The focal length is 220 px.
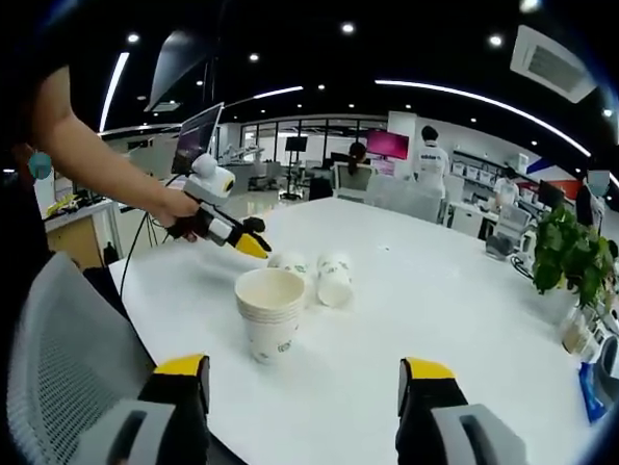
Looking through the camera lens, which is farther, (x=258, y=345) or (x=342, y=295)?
(x=342, y=295)

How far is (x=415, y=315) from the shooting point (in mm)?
339

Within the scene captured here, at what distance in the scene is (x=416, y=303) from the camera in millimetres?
376

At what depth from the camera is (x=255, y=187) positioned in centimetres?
524.5

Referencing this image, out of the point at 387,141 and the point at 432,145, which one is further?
the point at 387,141

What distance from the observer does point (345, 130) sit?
533.8 cm

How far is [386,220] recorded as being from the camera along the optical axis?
965 millimetres

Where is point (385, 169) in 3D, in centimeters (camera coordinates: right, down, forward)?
(112.5, -95.9, 303.8)

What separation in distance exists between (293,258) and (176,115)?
643.3 cm

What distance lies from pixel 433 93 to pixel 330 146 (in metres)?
2.999

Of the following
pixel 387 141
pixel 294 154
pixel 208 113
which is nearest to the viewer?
pixel 208 113

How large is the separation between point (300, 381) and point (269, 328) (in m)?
0.082

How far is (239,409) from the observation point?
0.164 metres

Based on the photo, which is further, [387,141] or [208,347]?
[387,141]

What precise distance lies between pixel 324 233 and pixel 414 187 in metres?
0.710

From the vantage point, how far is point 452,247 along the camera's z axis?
2.388ft

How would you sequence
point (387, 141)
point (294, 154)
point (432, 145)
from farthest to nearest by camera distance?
point (294, 154) → point (387, 141) → point (432, 145)

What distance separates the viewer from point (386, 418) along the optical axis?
0.161 meters

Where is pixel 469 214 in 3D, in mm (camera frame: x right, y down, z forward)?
(2006, -274, 2215)

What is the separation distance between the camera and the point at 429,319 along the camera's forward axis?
0.327 m

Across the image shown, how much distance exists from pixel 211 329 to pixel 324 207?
0.859 meters

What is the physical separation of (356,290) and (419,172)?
7.478ft

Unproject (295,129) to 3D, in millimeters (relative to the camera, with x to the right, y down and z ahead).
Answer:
(-342, -2781, 5434)
